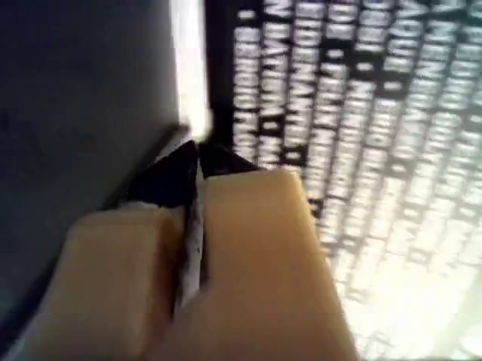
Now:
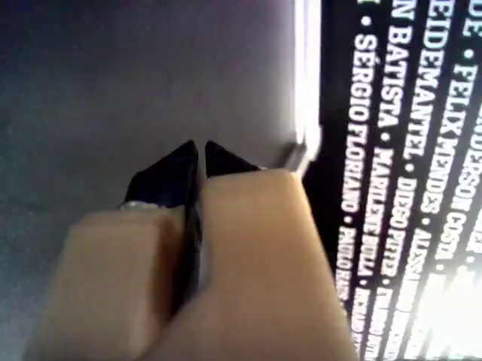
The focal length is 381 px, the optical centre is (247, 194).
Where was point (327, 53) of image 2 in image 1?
[212, 42]
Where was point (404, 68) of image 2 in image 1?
[282, 61]
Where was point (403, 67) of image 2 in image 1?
[281, 60]
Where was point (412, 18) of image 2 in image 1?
[285, 16]
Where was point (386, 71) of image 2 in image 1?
[265, 63]
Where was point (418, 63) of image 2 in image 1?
[292, 58]
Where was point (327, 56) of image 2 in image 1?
[212, 45]
